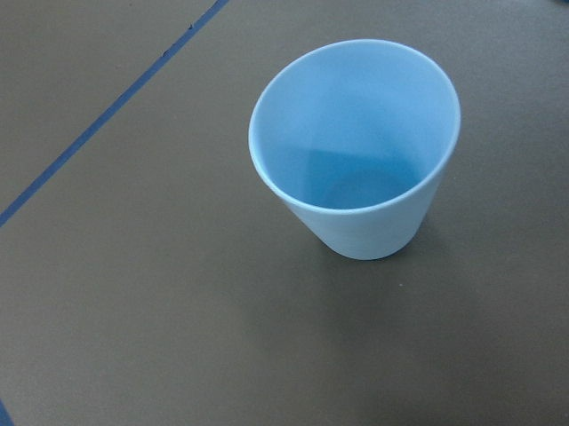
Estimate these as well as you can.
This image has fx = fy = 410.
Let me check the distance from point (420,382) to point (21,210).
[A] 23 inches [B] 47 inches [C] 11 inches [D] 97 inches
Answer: C
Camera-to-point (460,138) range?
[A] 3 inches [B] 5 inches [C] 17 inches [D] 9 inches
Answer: D
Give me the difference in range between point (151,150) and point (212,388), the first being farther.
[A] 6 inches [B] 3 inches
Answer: B
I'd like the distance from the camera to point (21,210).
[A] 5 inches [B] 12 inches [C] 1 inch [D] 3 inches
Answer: B
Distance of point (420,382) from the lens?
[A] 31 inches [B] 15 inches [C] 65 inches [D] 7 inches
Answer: D
